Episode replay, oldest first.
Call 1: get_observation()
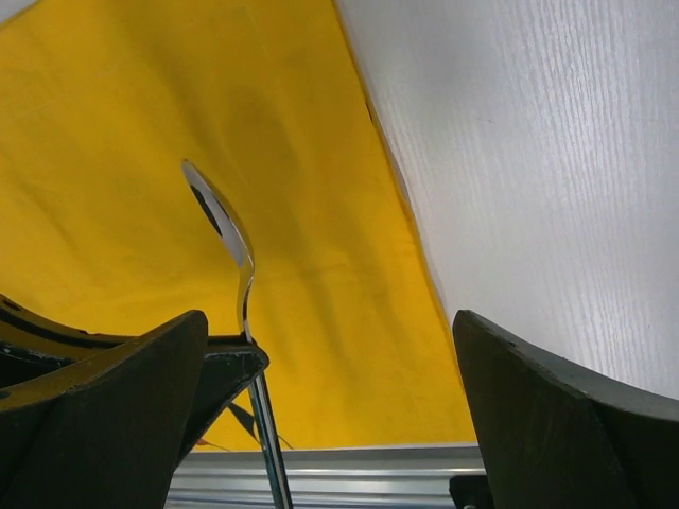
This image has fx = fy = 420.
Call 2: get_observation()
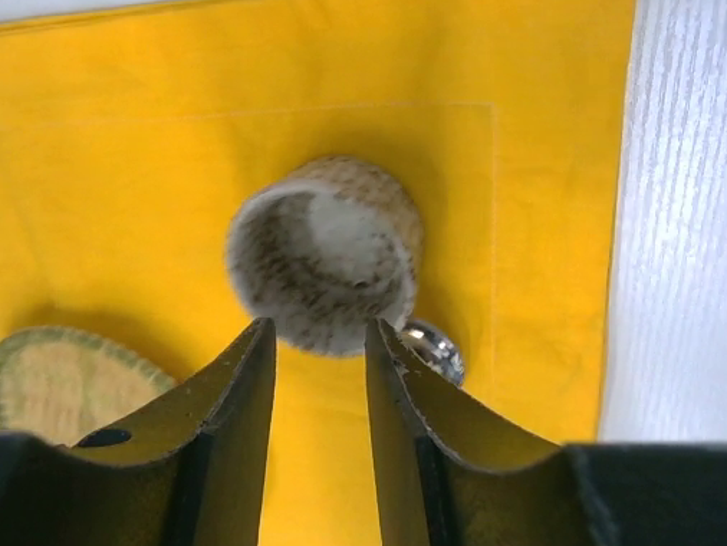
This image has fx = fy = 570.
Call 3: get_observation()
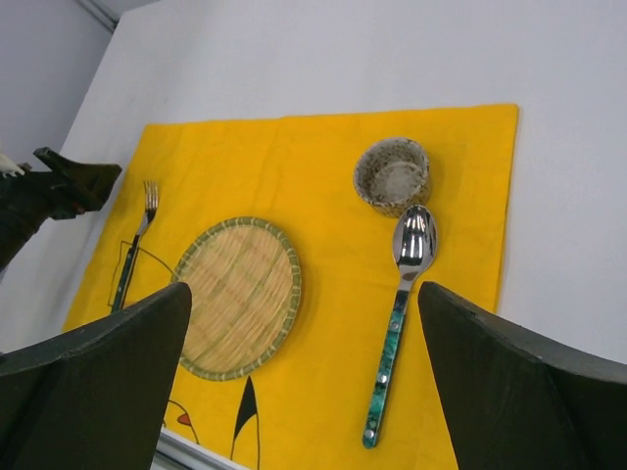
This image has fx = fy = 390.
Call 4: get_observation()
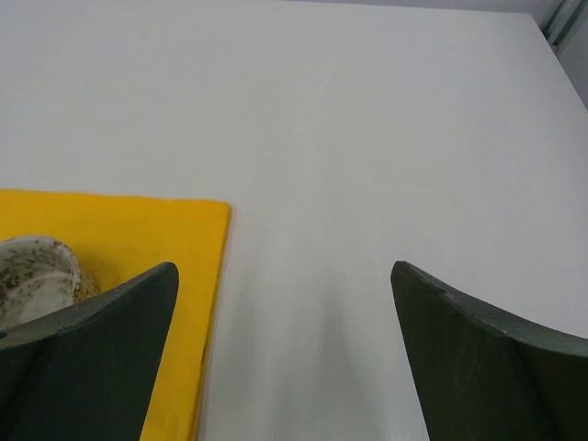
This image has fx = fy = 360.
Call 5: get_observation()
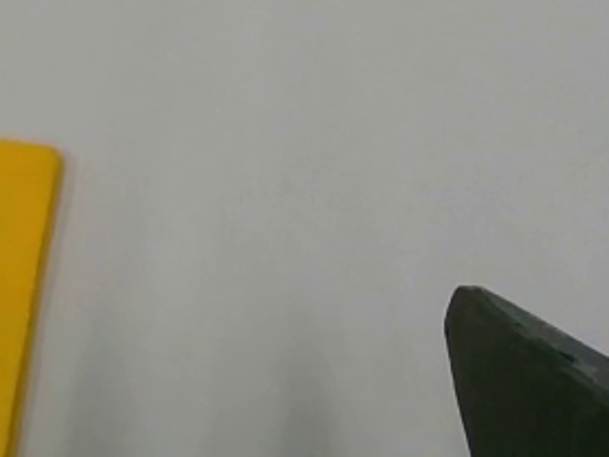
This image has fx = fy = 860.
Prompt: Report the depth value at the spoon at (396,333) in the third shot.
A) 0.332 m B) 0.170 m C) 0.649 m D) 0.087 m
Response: A

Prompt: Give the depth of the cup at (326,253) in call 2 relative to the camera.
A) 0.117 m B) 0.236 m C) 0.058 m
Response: B

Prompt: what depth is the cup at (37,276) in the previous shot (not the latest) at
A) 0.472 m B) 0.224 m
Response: B

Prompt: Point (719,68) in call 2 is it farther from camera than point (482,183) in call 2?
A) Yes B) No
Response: B

